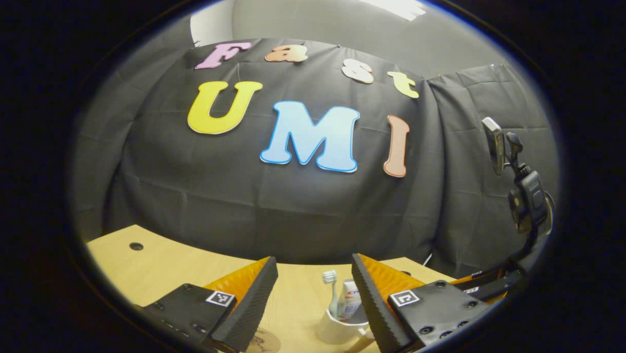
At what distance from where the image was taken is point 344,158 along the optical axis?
71.6cm

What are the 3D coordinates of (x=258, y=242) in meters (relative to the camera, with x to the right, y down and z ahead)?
(-0.225, 0.303, 0.593)

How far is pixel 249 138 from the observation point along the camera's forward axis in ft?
2.102

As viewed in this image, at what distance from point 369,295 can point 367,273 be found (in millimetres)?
27

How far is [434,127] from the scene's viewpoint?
811mm

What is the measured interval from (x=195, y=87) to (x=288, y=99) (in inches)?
22.36

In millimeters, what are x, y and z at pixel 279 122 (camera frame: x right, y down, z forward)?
(-145, -268, 675)

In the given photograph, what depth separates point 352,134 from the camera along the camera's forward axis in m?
0.739

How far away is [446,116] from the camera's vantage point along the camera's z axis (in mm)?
775

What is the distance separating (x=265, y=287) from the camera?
0.092 metres

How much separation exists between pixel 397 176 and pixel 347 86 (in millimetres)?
619

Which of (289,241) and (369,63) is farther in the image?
(369,63)

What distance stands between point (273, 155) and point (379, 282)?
63.4cm

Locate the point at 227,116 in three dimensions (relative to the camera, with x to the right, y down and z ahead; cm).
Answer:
(-39.5, -31.9, 63.4)

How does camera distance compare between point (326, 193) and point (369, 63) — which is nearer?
point (326, 193)

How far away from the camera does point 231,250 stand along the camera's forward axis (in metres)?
0.561

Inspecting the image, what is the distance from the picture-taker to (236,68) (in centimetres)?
66.5

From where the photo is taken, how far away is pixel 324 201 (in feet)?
2.208

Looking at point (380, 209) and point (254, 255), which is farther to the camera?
point (380, 209)

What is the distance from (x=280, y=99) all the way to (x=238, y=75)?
330mm

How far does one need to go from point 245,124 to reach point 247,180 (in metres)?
0.280
